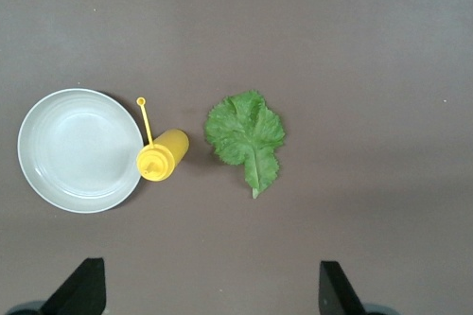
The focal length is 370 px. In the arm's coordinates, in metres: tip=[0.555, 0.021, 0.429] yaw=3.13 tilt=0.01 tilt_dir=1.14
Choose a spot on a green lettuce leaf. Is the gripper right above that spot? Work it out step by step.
Green lettuce leaf: pixel (244, 131)
Spot straight below the gripper: (231, 141)
Offset right in the picture: about 0.021 m
Offset up in the picture: about 0.014 m
Picture right, in the arm's axes = (cos(yaw), sin(yaw)) = (cos(3.13), sin(3.13)) = (-1.000, 0.012)
Picture up, in the arm's axes = (-sin(yaw), cos(yaw)) = (-0.012, -1.000)
Move = offset right * picture right + offset up * picture up = 0.021 * (-1.000, 0.012) + 0.014 * (-0.012, -1.000) = (-0.021, -0.014) m
Goal = tip + move = (0.555, 0.021) + (-0.021, -0.014) = (0.534, 0.007) m
Length of the move = sqrt((-0.021)^2 + (-0.014)^2) = 0.025 m
Lined up (within 0.02 m)? 0.025 >= 0.02, so no
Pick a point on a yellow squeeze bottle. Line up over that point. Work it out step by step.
Yellow squeeze bottle: pixel (158, 158)
Spot straight below the gripper: (231, 141)
Offset right in the picture: about -0.085 m
Offset up in the picture: about -0.001 m
Picture right, in the arm's axes = (cos(yaw), sin(yaw)) = (cos(3.13), sin(3.13)) = (-1.000, 0.012)
Picture up, in the arm's axes = (-sin(yaw), cos(yaw)) = (-0.012, -1.000)
Move = offset right * picture right + offset up * picture up = -0.085 * (-1.000, 0.012) + (-0.001) * (-0.012, -1.000) = (0.085, 0.000) m
Goal = tip + move = (0.555, 0.021) + (0.085, 0.000) = (0.640, 0.021) m
Length of the move = sqrt(0.085^2 + 0.000^2) = 0.085 m
Lined up already (within 0.02 m)? 0.085 >= 0.02, so no
